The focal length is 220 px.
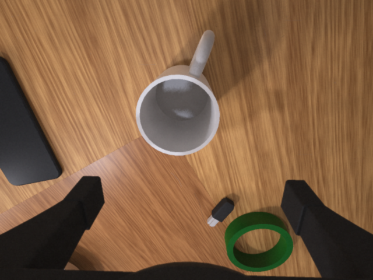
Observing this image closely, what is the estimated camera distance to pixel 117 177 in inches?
11.94

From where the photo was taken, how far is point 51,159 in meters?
0.286

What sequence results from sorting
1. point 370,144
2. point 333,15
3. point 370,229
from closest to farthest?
point 333,15, point 370,144, point 370,229

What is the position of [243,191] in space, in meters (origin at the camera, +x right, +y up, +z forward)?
(0.079, -0.071, 0.309)

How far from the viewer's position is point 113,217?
331mm

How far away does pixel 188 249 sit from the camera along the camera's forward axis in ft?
1.159

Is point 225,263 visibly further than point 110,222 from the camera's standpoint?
Yes

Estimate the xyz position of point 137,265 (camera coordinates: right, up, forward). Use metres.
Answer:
(-0.082, -0.208, 0.369)

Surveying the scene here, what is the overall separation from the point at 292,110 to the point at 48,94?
29.0cm

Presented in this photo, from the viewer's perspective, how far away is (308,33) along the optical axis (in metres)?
0.231

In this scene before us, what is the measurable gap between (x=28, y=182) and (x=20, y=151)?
0.155ft

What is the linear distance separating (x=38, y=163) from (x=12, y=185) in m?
0.067

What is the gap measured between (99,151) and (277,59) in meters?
0.241

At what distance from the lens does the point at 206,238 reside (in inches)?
13.54

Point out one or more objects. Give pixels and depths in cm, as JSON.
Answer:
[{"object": "phone", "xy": [22, 136], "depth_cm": 27.4}, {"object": "mug", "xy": [180, 106], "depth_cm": 26.0}, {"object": "plug", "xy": [221, 211], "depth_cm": 30.5}]

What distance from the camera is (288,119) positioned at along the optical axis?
0.268 metres

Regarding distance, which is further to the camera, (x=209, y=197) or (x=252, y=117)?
(x=209, y=197)

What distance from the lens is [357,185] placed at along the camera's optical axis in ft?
0.991
